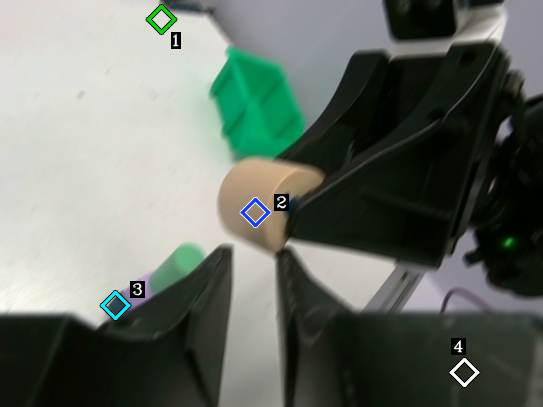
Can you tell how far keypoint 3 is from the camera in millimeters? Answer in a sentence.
It's 366 millimeters away.
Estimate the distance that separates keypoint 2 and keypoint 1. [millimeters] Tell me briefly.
Just about 697 millimeters.
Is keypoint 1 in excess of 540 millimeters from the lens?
Yes.
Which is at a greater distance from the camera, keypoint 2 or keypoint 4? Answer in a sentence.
The more distant is keypoint 2.
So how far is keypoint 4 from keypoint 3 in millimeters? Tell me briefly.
385 millimeters
